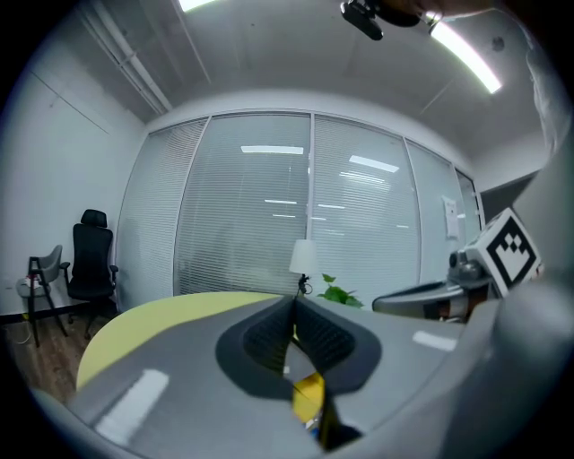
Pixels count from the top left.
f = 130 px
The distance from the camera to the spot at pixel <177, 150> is 1.06m.
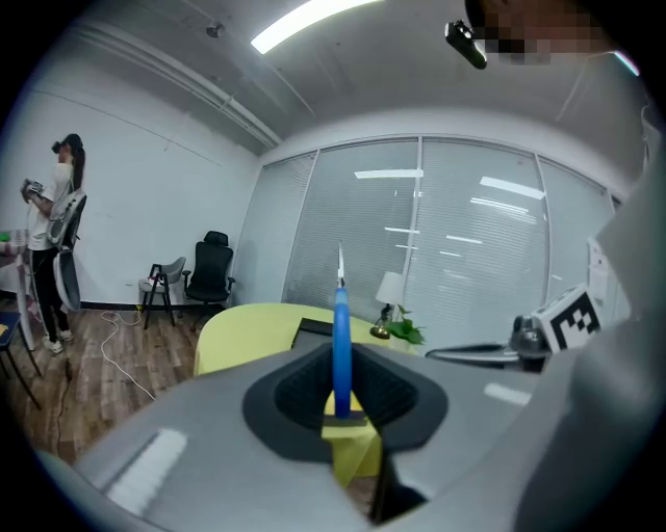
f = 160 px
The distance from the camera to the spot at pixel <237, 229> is 2.14m.
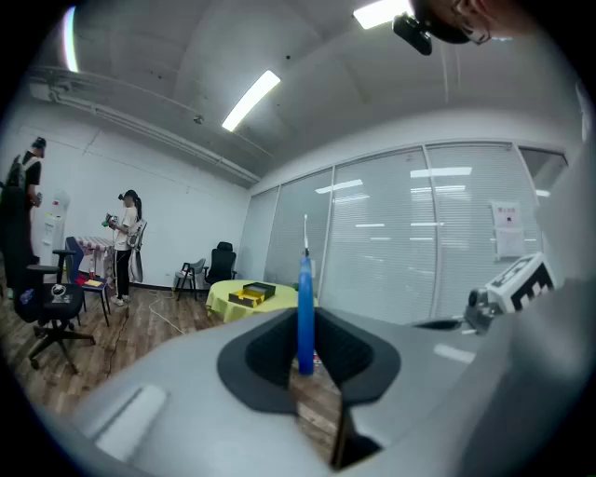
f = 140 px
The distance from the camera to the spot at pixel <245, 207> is 3.31m.
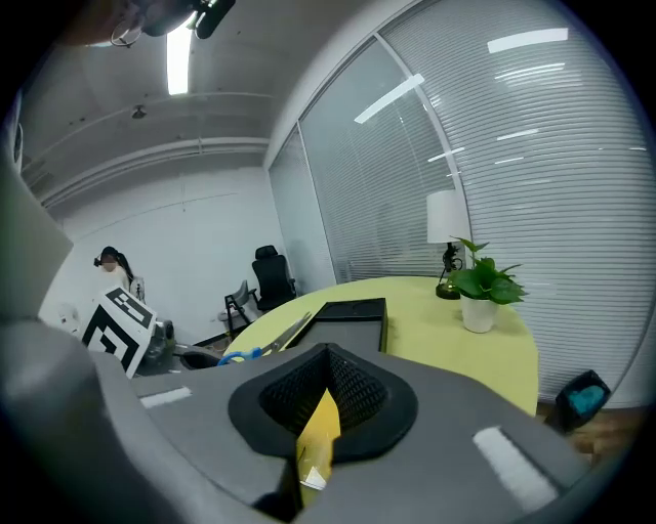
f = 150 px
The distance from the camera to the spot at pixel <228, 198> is 2.04m.
